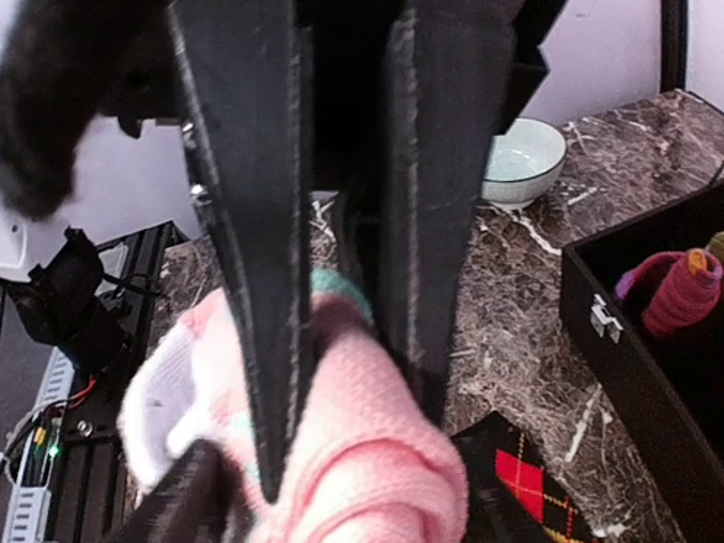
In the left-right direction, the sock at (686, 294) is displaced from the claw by 206 mm right.
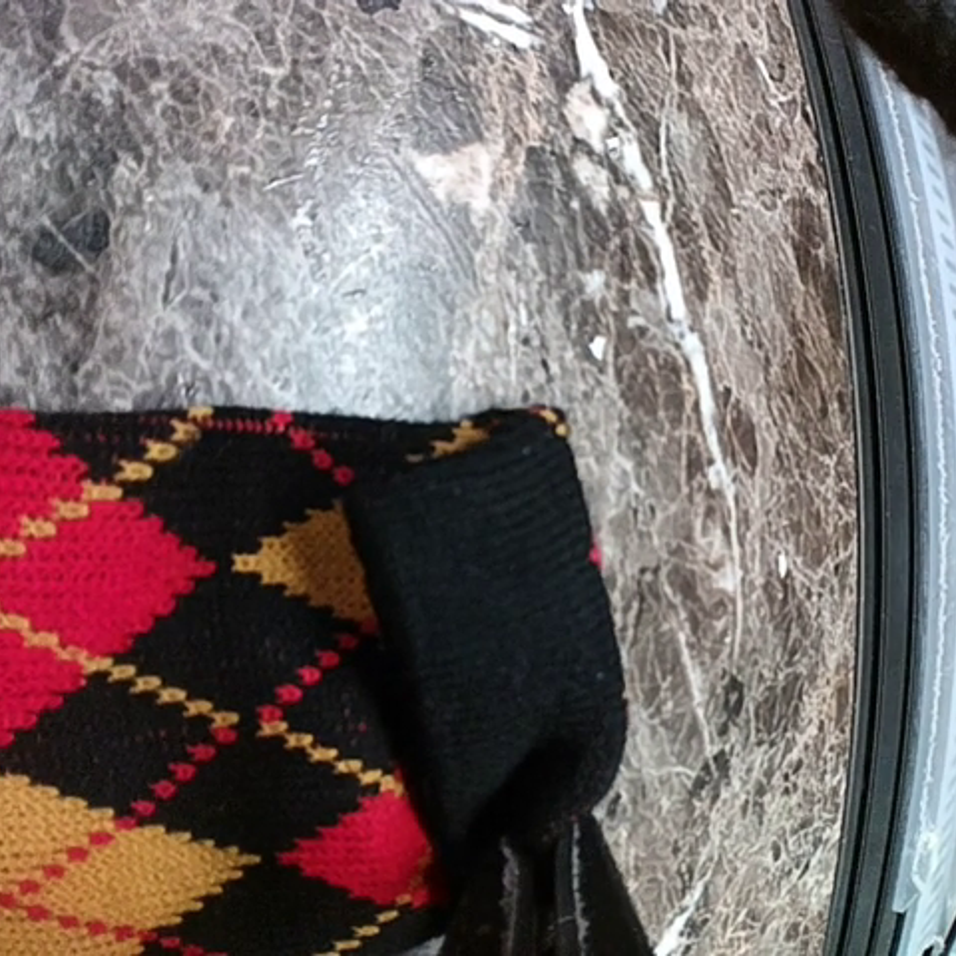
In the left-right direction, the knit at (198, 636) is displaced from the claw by 37 mm left.
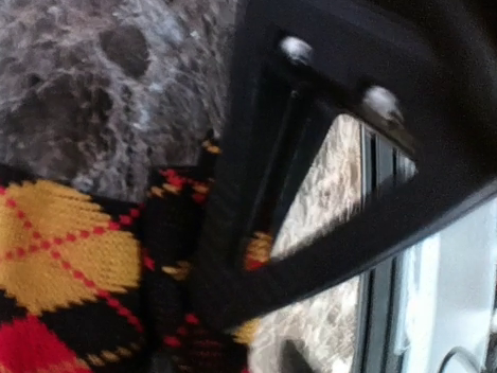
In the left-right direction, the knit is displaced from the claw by 44 mm left.
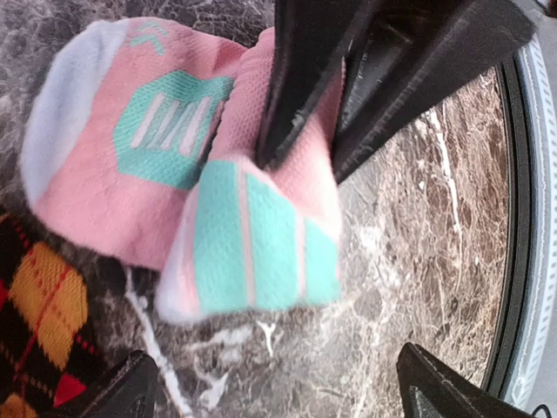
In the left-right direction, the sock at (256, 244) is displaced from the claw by 6 mm left.
